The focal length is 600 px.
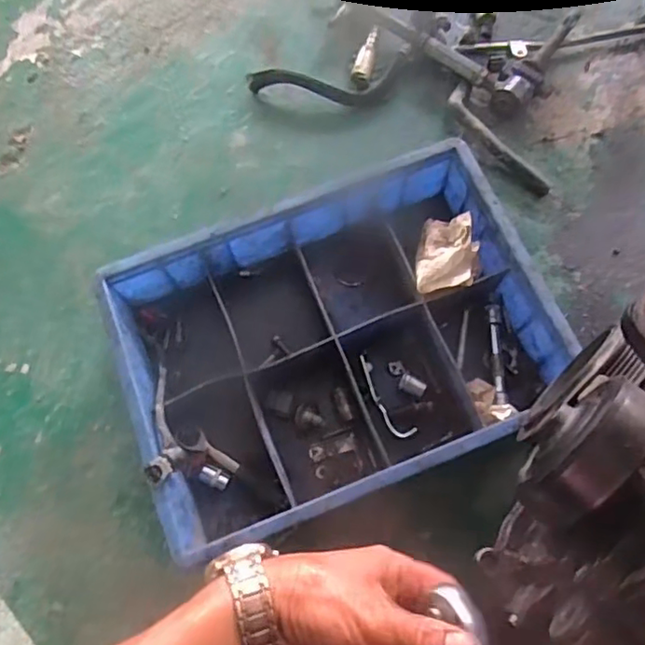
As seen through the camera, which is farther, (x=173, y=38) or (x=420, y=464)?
(x=173, y=38)

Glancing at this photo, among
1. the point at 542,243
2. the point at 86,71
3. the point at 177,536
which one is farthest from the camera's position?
the point at 86,71

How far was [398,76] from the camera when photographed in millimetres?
805

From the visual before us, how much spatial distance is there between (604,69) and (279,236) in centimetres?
50.1

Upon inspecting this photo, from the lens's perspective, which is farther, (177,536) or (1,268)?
(1,268)

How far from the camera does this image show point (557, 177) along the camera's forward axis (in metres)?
0.76

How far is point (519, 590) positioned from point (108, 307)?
0.46 m

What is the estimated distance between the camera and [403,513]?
0.66 m

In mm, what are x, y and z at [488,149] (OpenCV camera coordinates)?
(210, -218, 756)

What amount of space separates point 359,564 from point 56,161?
68.5cm

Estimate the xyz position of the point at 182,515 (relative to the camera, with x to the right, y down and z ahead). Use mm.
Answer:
(-134, 185, 574)

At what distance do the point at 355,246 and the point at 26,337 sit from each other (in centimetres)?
41.0

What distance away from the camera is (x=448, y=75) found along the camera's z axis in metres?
0.80

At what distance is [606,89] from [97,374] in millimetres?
741

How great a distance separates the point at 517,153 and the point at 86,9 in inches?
25.62

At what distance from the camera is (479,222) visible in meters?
0.67

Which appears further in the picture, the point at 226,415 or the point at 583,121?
the point at 583,121

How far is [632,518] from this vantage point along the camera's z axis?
0.949 ft

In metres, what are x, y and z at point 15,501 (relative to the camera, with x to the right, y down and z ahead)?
(-0.340, 0.199, 0.663)

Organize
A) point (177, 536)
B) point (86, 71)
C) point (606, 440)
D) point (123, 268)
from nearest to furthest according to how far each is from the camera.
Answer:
point (606, 440), point (177, 536), point (123, 268), point (86, 71)

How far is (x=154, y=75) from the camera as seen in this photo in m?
0.83

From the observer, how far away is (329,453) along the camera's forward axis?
25.54 inches

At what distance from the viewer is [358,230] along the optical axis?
73.2 centimetres
